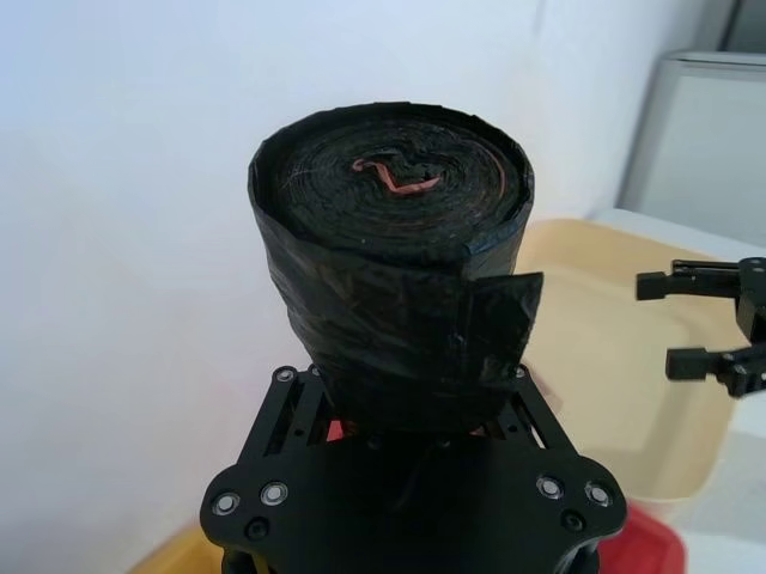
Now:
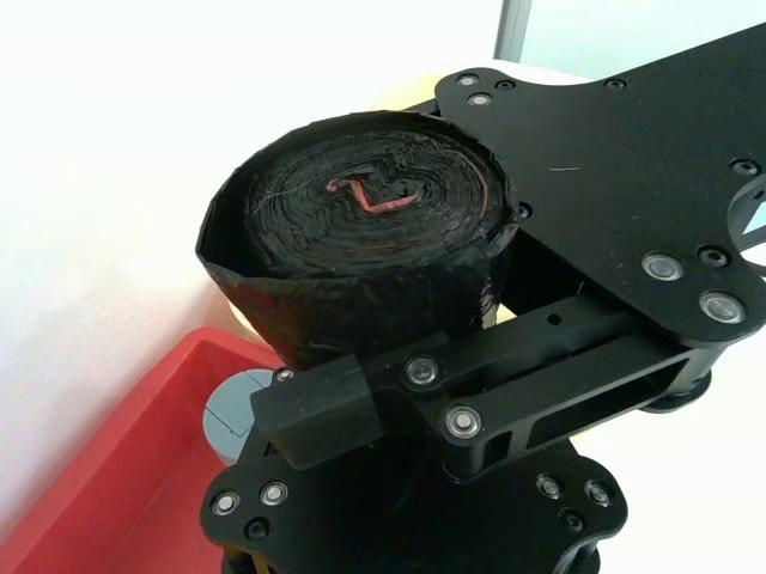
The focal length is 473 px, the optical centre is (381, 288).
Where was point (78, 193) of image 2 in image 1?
hidden
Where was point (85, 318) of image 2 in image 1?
hidden
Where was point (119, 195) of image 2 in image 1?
hidden
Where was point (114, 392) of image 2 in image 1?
hidden
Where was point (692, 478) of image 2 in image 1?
out of view
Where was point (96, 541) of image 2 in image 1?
hidden
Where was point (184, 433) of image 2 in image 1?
hidden
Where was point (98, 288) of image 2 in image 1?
hidden
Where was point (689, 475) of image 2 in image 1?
out of view
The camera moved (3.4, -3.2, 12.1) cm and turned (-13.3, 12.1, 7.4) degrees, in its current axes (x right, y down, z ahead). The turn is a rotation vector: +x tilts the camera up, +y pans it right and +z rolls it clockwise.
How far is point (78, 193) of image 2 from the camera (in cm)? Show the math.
Match in image 1: hidden, so can't triangulate
Depth by eye ≈ 21.3 cm
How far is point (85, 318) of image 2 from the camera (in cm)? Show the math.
Match in image 1: hidden, so can't triangulate
Depth by eye ≈ 23.6 cm
